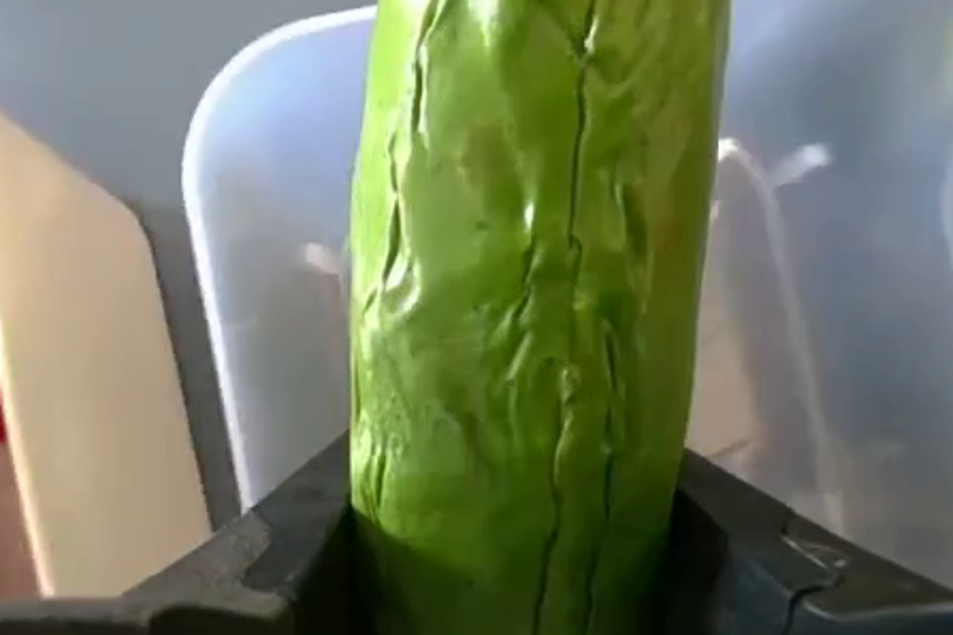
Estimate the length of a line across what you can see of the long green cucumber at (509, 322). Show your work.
Actual span ≈ 3.5 cm
Edges: (353, 306), (694, 341)
Span in the image = sqrt((694 - 353)^2 + (341 - 306)^2) = 343 px
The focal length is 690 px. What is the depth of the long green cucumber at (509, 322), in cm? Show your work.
Distance = focal length * actual span / span in the image = 690 * 3.5 / 343 = 7.0 cm
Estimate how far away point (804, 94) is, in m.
0.171
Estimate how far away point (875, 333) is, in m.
0.169
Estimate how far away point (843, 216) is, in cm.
17.1
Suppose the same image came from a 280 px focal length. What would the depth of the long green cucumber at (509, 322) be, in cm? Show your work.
Distance = focal length * actual span / span in the image = 280 * 3.5 / 343 = 2.9 cm
